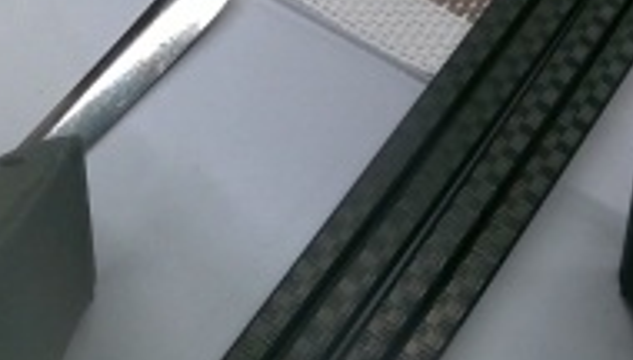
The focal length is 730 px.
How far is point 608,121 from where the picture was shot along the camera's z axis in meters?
0.12

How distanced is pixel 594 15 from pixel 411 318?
5.9 centimetres

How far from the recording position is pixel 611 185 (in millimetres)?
110

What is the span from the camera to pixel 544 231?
0.351 feet

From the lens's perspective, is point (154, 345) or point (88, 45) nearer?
point (154, 345)

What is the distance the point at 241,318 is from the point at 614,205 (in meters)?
0.06

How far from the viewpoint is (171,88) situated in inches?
4.59

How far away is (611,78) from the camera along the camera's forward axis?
0.11 meters

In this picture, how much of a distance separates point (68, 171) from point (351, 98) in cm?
5.0

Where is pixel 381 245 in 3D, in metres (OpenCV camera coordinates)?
(0.009, 0.009, 0.102)

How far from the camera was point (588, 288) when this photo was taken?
0.10 metres

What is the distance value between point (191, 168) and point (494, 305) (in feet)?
0.16

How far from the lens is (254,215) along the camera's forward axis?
0.353 feet

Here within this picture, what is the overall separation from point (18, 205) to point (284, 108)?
0.05 metres

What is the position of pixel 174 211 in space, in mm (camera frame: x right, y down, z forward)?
(-21, 5, 108)

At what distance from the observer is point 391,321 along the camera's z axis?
0.10 m

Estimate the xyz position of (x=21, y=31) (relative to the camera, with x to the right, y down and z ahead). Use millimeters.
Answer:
(-51, -25, 121)

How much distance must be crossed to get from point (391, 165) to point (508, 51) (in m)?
0.03

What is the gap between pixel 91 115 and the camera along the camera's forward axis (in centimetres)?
11.4
